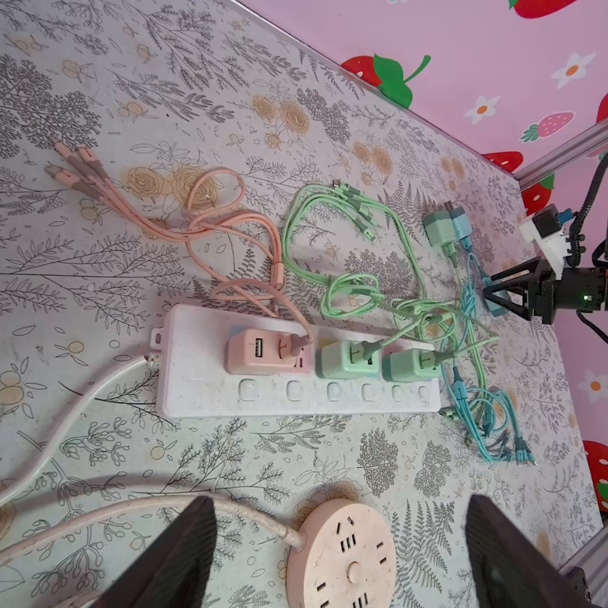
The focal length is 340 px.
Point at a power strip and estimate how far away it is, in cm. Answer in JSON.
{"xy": [200, 389], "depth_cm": 25.1}
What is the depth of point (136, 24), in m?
0.32
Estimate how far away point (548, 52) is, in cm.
55.5
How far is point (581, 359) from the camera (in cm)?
74.8
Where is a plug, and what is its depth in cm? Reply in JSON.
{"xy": [345, 362], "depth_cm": 28.1}
